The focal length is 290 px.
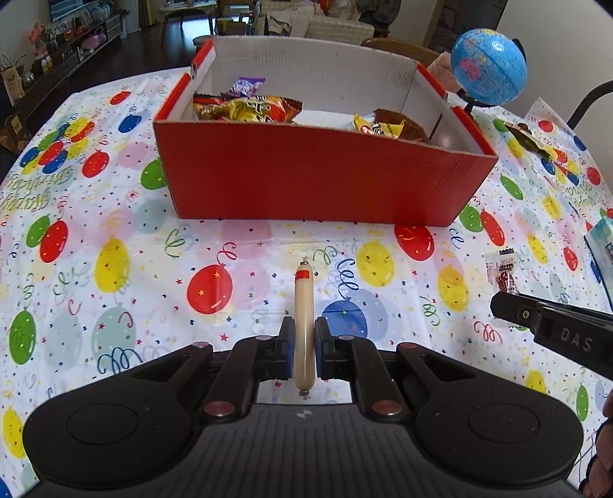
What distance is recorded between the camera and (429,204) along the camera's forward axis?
0.805 ft

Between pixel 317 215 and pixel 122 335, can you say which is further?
pixel 317 215

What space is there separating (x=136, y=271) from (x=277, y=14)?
6.089ft

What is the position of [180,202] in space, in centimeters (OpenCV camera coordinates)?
(-10.4, -4.5, 22.4)

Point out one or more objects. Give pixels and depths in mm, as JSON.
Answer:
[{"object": "sausage", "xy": [304, 326], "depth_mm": 151}, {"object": "orange bag", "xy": [245, 109], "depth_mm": 203}, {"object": "cloth", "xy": [115, 230], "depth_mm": 227}, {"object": "box", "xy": [318, 180], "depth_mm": 213}]

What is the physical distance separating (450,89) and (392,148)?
0.773 metres

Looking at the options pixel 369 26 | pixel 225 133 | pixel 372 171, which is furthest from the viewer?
pixel 369 26

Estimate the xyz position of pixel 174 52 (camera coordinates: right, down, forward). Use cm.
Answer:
(-129.9, -204.1, 213.7)

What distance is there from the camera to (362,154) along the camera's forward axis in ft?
0.616

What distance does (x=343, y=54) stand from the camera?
0.971 ft

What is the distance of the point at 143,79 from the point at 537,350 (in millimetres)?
711

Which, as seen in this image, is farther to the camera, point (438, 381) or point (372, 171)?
point (372, 171)

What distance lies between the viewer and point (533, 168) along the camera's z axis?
37.8 centimetres

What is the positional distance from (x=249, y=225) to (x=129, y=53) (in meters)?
3.512

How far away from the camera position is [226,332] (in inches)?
7.81

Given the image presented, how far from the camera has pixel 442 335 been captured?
219 mm

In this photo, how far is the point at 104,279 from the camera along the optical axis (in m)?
0.202

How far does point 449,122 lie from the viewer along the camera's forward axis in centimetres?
25.7
